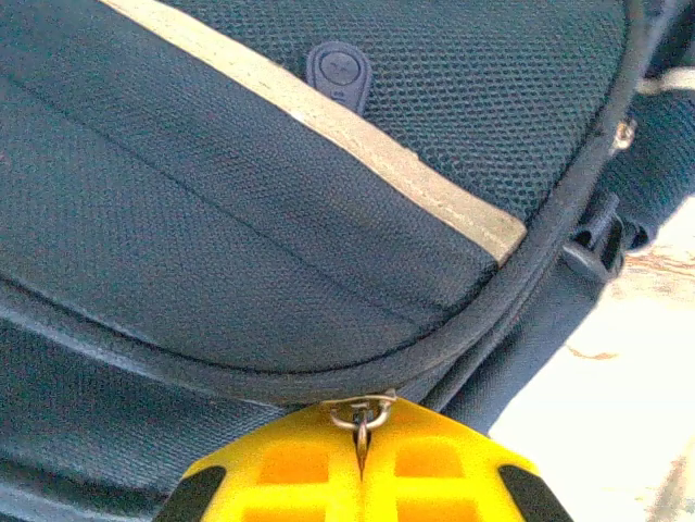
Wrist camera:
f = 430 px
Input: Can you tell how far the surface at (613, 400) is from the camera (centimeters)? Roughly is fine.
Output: 25
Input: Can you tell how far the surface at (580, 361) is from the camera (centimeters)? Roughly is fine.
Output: 24
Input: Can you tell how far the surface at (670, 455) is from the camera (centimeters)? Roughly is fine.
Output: 25
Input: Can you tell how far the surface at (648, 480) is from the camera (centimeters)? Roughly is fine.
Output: 24
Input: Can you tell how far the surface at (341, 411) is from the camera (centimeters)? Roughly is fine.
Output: 8
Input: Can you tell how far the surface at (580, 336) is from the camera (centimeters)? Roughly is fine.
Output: 25
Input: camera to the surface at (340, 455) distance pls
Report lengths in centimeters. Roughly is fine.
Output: 7
